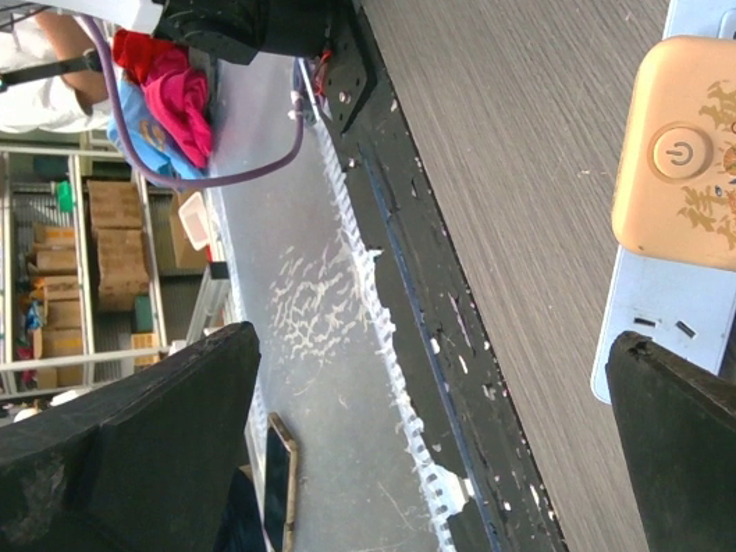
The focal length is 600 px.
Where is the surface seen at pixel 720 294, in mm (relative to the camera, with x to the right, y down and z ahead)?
(124, 6, 198)

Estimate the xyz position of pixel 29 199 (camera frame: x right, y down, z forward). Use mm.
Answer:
(-2251, -517, 4321)

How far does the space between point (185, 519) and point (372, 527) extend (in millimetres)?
431

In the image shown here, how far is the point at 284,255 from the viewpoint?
683mm

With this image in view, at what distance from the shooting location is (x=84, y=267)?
4.00m

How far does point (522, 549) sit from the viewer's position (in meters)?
0.34

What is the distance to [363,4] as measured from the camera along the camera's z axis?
483 mm

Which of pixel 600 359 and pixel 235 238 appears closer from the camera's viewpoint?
pixel 600 359

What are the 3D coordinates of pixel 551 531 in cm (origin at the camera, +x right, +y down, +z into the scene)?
(9.9, 13.8, 31.5)

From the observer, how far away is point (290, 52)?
51.6 centimetres

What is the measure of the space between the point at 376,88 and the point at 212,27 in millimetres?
126

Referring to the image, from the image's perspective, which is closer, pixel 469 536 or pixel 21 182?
pixel 469 536

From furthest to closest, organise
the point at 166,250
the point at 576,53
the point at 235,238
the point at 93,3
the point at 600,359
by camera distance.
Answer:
1. the point at 166,250
2. the point at 235,238
3. the point at 93,3
4. the point at 576,53
5. the point at 600,359

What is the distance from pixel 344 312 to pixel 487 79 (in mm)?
261

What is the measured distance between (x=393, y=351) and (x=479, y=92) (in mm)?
205

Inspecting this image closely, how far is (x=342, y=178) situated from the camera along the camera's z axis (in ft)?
1.74

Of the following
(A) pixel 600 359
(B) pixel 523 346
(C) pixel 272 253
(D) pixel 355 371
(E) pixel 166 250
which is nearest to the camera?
(A) pixel 600 359

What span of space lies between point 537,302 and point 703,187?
179 mm

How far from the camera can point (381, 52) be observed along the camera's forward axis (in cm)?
46.3

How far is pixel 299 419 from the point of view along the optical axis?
2.178 feet

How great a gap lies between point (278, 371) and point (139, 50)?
55.6cm

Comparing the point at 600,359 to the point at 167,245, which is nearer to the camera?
the point at 600,359

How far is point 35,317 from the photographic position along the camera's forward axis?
12.566ft
